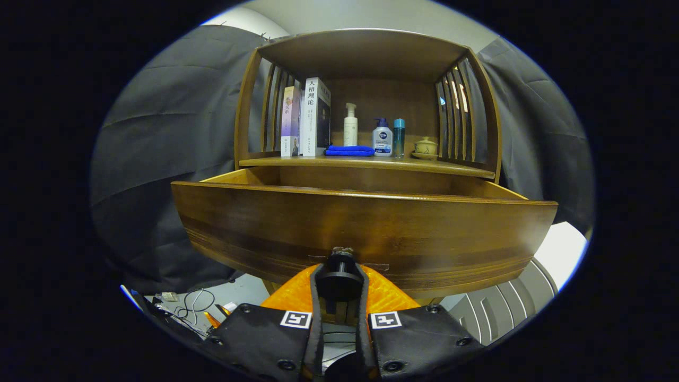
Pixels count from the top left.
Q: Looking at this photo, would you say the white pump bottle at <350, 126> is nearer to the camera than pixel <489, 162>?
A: No.
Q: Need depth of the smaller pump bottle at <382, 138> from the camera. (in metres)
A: About 0.480 metres.
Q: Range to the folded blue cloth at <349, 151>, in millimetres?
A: About 459 millimetres.
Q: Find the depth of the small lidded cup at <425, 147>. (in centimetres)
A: About 47.4 centimetres.
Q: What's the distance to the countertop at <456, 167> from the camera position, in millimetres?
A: About 269 millimetres.
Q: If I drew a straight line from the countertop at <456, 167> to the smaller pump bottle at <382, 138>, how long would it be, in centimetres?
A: About 26.9 centimetres.
